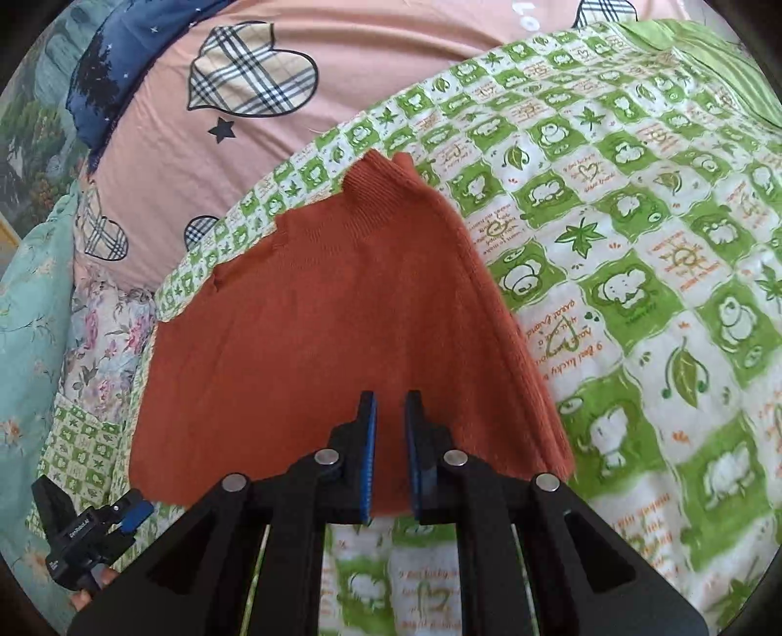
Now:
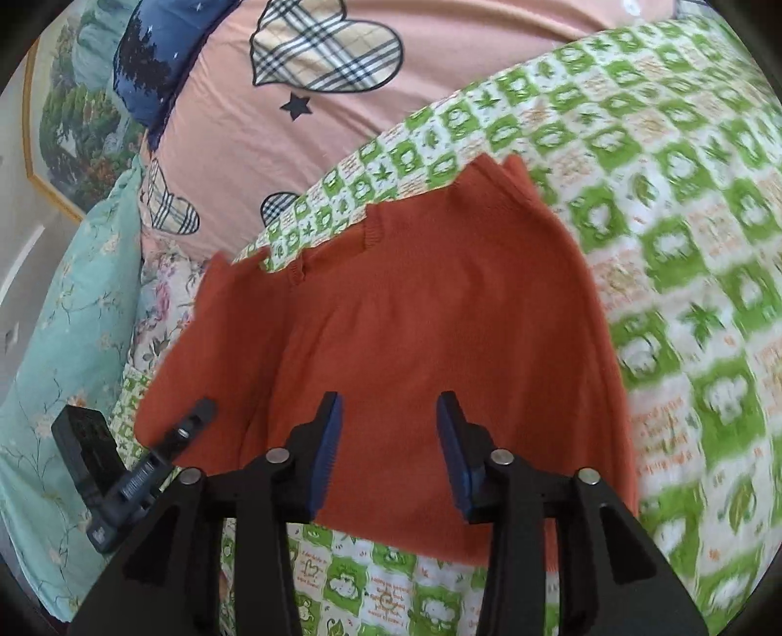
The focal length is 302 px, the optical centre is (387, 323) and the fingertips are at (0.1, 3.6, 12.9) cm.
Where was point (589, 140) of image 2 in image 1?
[470, 131]
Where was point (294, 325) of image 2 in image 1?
[208, 332]
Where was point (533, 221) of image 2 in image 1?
[415, 197]
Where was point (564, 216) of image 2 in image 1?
[446, 192]
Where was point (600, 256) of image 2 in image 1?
[478, 216]
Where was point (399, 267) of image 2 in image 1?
[300, 263]
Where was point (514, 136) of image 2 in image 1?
[408, 142]
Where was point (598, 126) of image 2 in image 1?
[480, 119]
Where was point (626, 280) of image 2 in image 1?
[503, 227]
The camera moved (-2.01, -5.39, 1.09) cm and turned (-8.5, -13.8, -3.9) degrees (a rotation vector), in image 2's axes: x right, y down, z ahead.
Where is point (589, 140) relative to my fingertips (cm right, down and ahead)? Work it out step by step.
In image 1: (470, 131)
Lens distortion: too large to triangulate
Estimated depth ≈ 16.1 cm
Right of the camera ≈ 15.6 cm
Down from the camera ≈ -14.1 cm
From the fingertips = (right, down, depth) − fingertips = (15.6, -14.1, 16.1) − (0.1, 3.6, 12.9) = (15.5, -17.7, 3.2) cm
Would the fingertips close on that exact spot? no
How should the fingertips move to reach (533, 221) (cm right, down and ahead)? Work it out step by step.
In image 1: (415, 197)
Lens distortion: noticeable, but triangulation still works here
With the camera's turn undone = (415, 197) rotated by (8.5, 13.8, 3.9) degrees = (509, 136)
Shift in y = 136 − 221 = -85 px
Pixels from centre = 136 − 323 = -187 px
Depth = (focal length × move down − pixels from centre × move ahead) ÷ shift = (302 × (-5.39) − (-187) × 1.09) ÷ (-85) = (-1627.78 − (-203.83)) ÷ (-85) = -1423.95 ÷ (-85) = 16.8 cm
Right of the camera ≈ 9.3 cm
Down from the camera ≈ -6.5 cm
From the fingertips = (right, down, depth) − fingertips = (9.3, -6.5, 16.8) − (0.1, 3.6, 12.9) = (9.2, -10.1, 3.9) cm
Would the fingertips close on that exact spot? no
